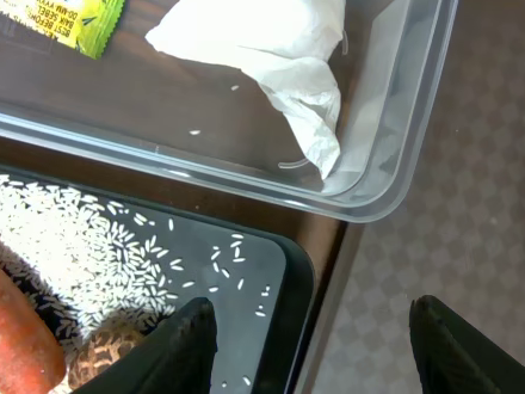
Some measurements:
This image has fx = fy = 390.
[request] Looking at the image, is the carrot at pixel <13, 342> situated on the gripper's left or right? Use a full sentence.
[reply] From the hand's current position, the carrot at pixel <13, 342> is to the left.
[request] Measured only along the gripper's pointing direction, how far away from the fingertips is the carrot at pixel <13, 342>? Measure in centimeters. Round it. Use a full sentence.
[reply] The remaining forward travel before the fingers are even with the carrot at pixel <13, 342> is 6 centimetres.
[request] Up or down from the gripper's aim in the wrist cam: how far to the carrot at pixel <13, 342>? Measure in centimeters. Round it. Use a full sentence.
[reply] In gripper coordinates, the vertical delta from the gripper's pointing axis to the carrot at pixel <13, 342> is 8 centimetres down.
